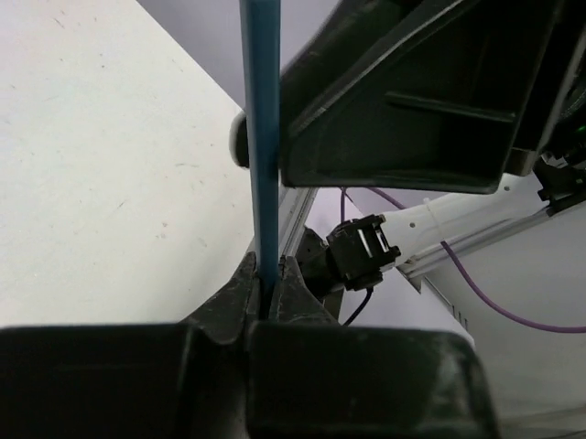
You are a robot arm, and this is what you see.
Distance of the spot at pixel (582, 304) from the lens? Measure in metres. about 0.69 metres
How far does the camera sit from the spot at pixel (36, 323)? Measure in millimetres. about 284 millimetres
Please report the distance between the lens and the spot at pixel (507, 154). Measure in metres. about 0.11 metres
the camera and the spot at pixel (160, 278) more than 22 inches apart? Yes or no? no
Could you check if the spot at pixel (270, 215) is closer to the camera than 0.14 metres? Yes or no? yes
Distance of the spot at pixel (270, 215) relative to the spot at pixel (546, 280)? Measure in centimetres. about 80 centimetres
